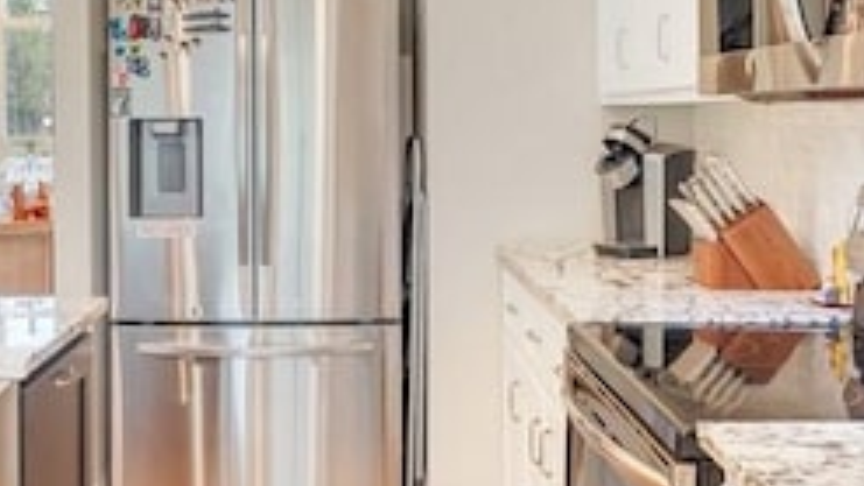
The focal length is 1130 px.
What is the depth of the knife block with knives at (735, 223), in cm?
253.3
